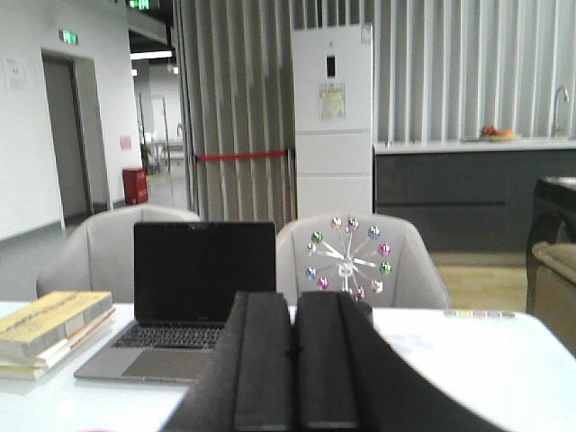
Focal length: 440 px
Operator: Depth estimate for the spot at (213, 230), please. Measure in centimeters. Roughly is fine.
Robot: Maybe 90 centimeters.
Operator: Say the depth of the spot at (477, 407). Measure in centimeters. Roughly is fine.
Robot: Approximately 62 centimeters.
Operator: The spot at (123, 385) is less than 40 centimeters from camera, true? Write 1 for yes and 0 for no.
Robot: 0
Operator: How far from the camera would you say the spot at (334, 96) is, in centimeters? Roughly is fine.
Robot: The camera is 325 centimeters from the spot at (334, 96).
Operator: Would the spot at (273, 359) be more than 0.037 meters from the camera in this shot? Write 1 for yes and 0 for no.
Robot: 1
